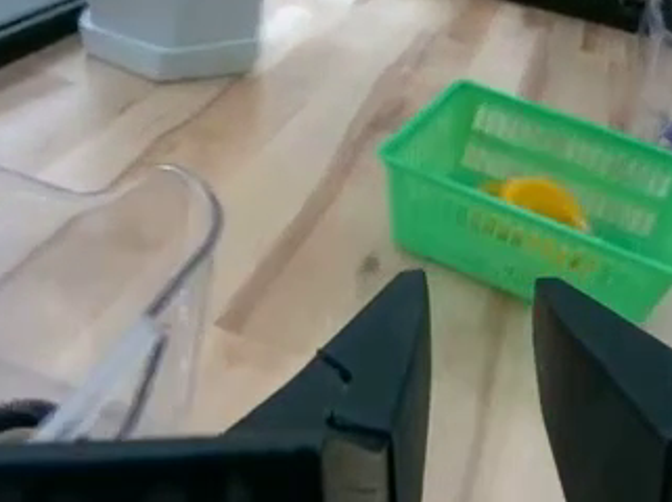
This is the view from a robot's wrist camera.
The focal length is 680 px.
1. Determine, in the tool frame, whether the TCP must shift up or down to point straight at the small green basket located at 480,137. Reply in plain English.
For pointing at the small green basket located at 480,137, the required vertical shift in gripper coordinates is down.
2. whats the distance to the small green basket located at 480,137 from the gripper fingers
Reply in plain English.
From the fingertips, the distance to the small green basket located at 480,137 comes to 31.4 cm.
